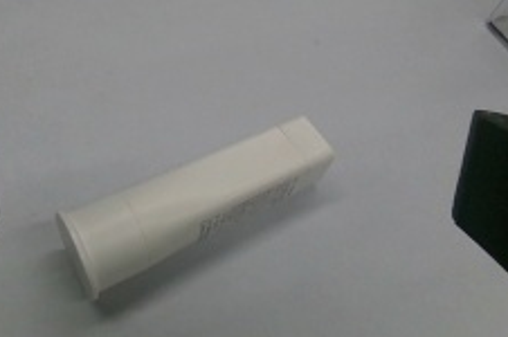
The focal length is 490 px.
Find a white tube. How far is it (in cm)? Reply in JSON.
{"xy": [194, 201], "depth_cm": 14.6}
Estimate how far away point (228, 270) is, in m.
0.156
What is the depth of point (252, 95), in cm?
20.0
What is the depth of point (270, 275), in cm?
15.7
